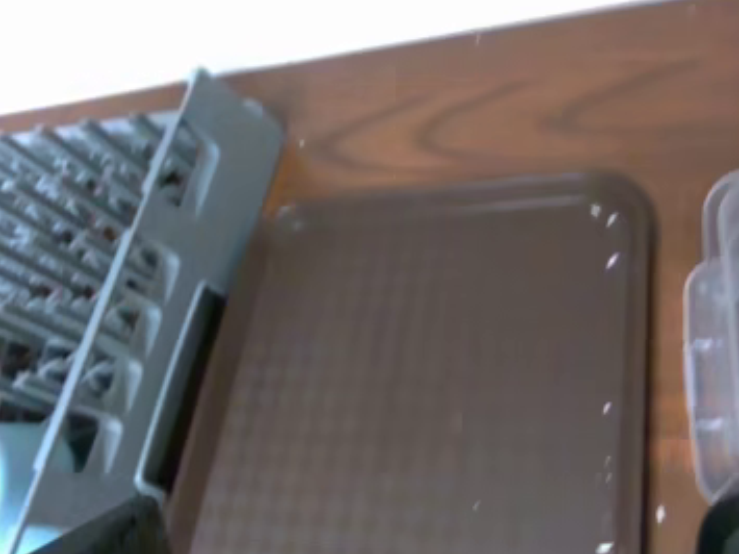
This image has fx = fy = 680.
Judge whether the point at x=588, y=240 lies more than 30 centimetres away from the camera. Reply YES or NO. YES.
I want to know how far the point at x=207, y=267 is from the point at x=508, y=523. Give it in cm. No need to be exact. Say it as you would aloud. Twenty-nine centimetres.
How far away does the point at x=386, y=315 sit from the point where this was shot (cm)? No need to be exact. Say it as you would aloud. Forty-six centimetres.
how far between the point at x=386, y=315 and the point at x=15, y=365
Give it in cm. No need to be exact. Say it as you would aloud. Thirty-four centimetres.
Let me know the depth of the point at x=508, y=523. Give it in cm. No need to be exact. Say it as you would aloud. Thirty-six centimetres.
Measured from the camera, is the point at x=527, y=475 farther than the point at x=459, y=69? Reply YES or NO. NO.
So how far away from us is the point at x=15, y=365 in this picture (cm)? No need to be exact. Say it as you would aloud. Sixty centimetres.
Report the depth value at the point at x=207, y=267. Give it in cm. No need to be exact. Say it as you would aloud. Fifty-two centimetres.
